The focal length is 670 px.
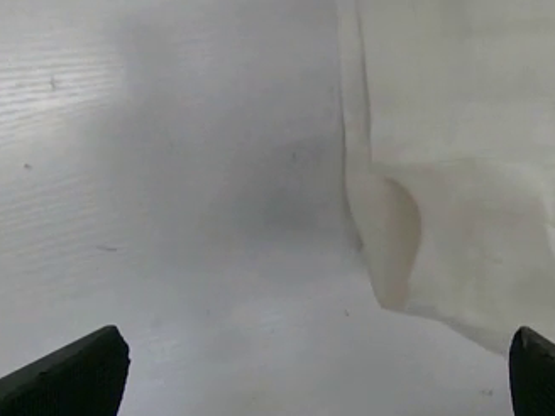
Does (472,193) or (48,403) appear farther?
(472,193)

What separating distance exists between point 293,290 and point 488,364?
0.148 metres

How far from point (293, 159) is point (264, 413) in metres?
0.158

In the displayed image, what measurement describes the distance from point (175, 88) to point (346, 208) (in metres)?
0.117

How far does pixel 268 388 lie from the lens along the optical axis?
1.330 feet

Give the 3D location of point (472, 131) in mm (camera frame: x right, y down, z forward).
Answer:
(118, -46, 396)

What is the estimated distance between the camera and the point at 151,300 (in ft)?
1.253

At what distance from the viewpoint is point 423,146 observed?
15.44 inches

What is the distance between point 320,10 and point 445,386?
250 mm

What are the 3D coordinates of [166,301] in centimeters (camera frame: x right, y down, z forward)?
(-6.3, 5.4, 38.4)

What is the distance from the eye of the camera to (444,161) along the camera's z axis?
396mm

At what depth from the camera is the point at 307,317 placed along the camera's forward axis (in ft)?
1.316

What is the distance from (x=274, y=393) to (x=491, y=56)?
24.2cm

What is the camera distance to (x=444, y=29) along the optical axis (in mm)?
383

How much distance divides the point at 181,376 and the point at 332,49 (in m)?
0.207

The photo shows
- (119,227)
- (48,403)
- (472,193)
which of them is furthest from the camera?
(472,193)

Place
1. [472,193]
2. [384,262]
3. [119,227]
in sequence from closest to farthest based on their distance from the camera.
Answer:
[384,262] → [119,227] → [472,193]

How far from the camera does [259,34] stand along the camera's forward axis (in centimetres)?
36.6

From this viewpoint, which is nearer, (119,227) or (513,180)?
(119,227)

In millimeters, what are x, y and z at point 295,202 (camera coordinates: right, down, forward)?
(11, -3, 387)

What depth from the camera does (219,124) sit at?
371mm

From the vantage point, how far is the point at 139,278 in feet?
1.242

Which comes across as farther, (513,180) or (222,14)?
(513,180)
